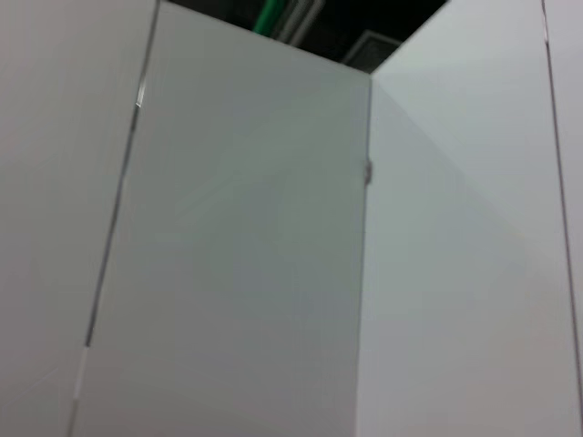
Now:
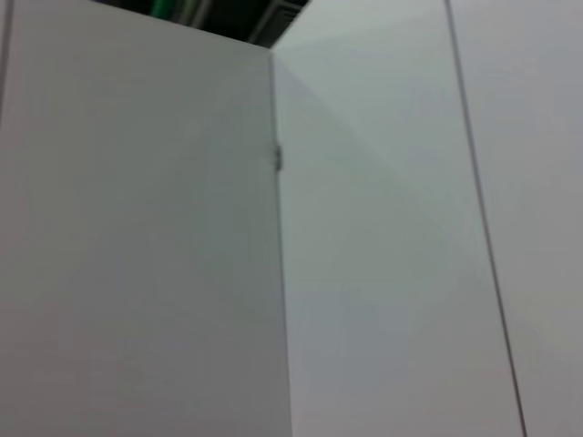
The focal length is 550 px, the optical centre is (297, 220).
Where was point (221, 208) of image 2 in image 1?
[313, 211]
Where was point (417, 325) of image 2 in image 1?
[490, 331]
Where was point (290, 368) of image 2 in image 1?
[360, 364]
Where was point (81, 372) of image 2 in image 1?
[181, 337]
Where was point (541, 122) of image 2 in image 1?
out of view
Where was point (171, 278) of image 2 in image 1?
[264, 267]
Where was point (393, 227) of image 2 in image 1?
[475, 241]
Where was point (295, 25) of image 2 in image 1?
[398, 54]
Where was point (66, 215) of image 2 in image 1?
[184, 201]
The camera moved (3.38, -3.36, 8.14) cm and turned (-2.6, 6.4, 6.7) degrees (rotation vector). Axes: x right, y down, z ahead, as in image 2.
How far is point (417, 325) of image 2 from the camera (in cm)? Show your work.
Match in image 1: (490, 331)
Lens distortion: small
With the camera's turn undone = (490, 331) rotated by (2.6, -6.4, -6.7) degrees = (432, 283)
Parallax in y = 283 - 325 = -42 px
Pixels from centre = 283 - 220 = 63 px
Depth = (focal length * move down - pixels from centre * move ahead) / parallax = (550 * (-3.36) - 63 * 8.14) / (-42) = (-1848 - 512.82) / (-42) = -2360.82 / (-42) = 56.2 cm
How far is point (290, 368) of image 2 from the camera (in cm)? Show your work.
Match in image 1: (360, 364)
Lens distortion: small
With the camera's turn undone = (360, 364) rotated by (2.6, -6.4, -6.7) degrees = (313, 332)
Parallax in y = 332 - 368 = -36 px
Pixels from centre = 332 - 220 = 112 px
Depth = (focal length * move down - pixels from centre * move ahead) / parallax = (550 * (-3.36) - 112 * 8.14) / (-36) = (-1848 - 911.68) / (-36) = -2759.68 / (-36) = 76.7 cm
